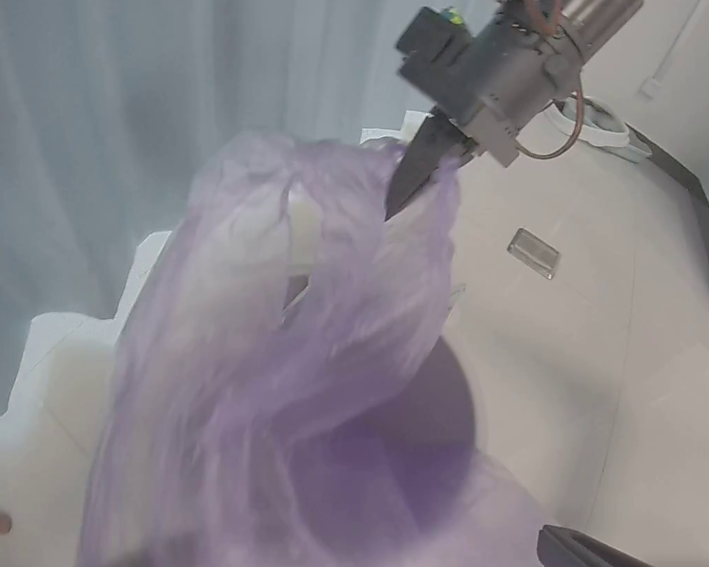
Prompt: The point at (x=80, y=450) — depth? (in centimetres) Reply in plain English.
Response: The estimated depth of the point at (x=80, y=450) from the camera is 35.1 cm.

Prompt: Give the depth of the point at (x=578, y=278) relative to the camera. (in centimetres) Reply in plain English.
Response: The camera sees the point at (x=578, y=278) at a depth of 73.4 cm.

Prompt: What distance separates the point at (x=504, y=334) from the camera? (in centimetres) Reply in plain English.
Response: From the viewpoint of this photo, the point at (x=504, y=334) is 59.5 cm away.

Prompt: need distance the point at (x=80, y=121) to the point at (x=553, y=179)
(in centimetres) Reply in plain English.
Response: As the crow flies, the point at (x=80, y=121) to the point at (x=553, y=179) is 111.9 cm.

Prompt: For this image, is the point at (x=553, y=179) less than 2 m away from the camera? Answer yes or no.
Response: Yes.

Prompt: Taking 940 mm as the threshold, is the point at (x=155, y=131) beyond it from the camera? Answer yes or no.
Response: No.

